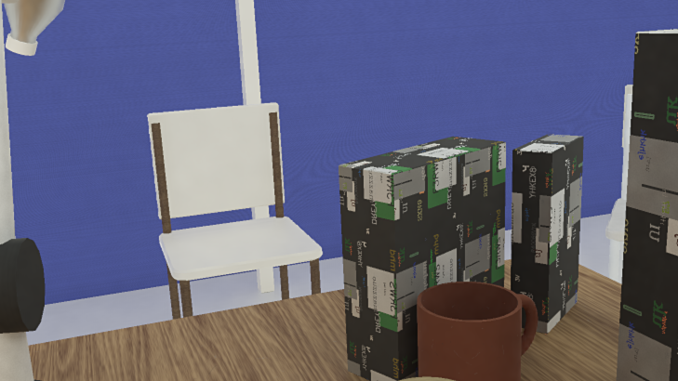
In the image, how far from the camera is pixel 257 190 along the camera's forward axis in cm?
238.3

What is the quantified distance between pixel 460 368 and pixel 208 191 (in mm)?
1870

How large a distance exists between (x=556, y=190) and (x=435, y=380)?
0.345m

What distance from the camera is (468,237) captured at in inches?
24.72

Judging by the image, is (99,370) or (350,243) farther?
(99,370)

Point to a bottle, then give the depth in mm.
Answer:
(36, 8), 726 mm

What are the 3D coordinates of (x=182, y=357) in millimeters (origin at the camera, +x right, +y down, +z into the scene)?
(-148, 158, 670)

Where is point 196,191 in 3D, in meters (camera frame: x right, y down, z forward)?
(-0.464, 0.005, 2.315)

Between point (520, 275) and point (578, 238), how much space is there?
0.090m

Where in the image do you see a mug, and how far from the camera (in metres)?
(475, 342), 0.529 metres

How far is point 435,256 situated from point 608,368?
0.596ft

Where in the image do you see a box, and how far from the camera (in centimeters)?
(547,225), 65.8 centimeters

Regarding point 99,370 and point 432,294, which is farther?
point 99,370

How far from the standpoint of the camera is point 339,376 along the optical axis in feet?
2.037

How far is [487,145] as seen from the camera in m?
0.636

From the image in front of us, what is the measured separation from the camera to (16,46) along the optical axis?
0.752 metres

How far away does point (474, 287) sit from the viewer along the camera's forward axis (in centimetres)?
60.0

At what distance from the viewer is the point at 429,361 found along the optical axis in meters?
0.554

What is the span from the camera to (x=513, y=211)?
26.55 inches
